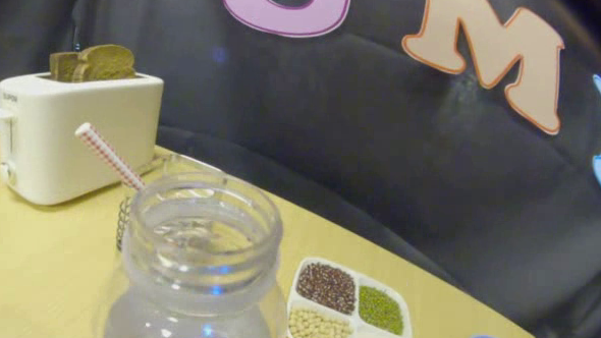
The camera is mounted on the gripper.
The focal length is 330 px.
1. is pixel 140,143 nearer to camera compared to pixel 11,256
no
2. How far away from the viewer does pixel 287,151 sit? In inches, please. A rough figure will do. Digits only.
27
3. Need depth of pixel 287,169 from the camera. In inches, please. A rough figure will do. Digits only.
28
4. Not the pixel distance, the real one: how far is pixel 287,169 from pixel 140,143? In inches, please. A rough figure will do. Digits only.
13
5. Estimate the true distance between pixel 87,27 and pixel 287,151. In inches, please. A rough figure will do. Digits only.
28
